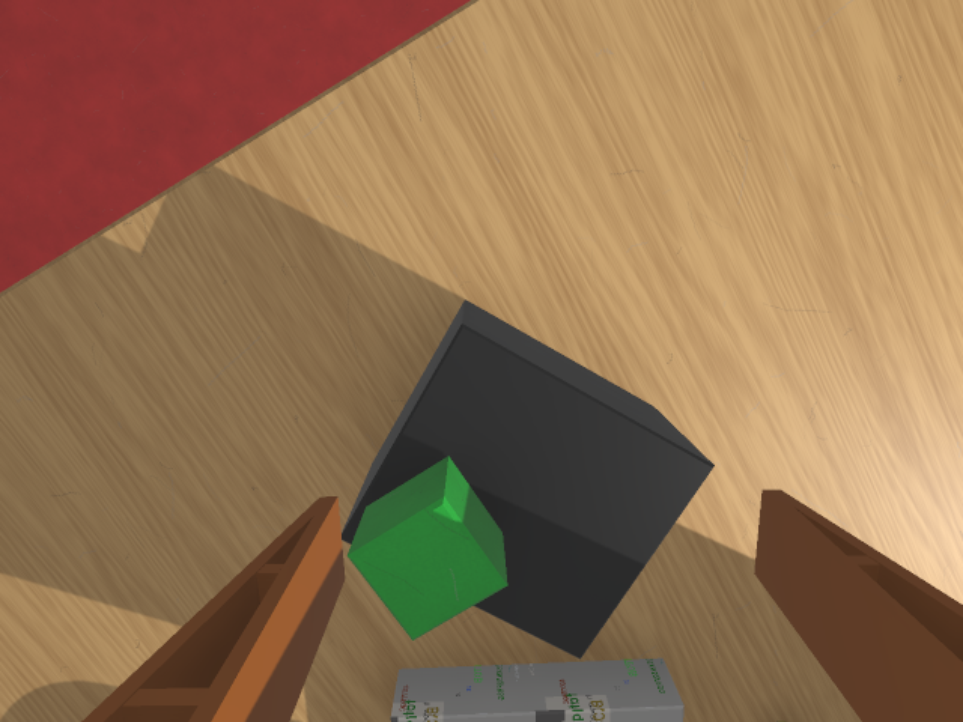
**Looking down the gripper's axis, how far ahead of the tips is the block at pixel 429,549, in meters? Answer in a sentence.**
The remaining forward travel before the fingers are even with the block at pixel 429,549 is 0.032 meters.

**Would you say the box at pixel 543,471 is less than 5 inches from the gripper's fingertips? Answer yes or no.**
yes

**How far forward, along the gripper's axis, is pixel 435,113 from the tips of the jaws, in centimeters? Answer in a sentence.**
Pixel 435,113 lies ahead of the gripper tips, along the gripper axis, by 12.3 centimeters.

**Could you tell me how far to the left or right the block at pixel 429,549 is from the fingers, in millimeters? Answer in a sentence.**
Compared with the fingertips, the block at pixel 429,549 sits off to the side by 25 millimeters to the left.

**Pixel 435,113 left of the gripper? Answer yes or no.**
yes

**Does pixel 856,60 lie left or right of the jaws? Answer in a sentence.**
In this image, pixel 856,60 sits on the gripper's right.

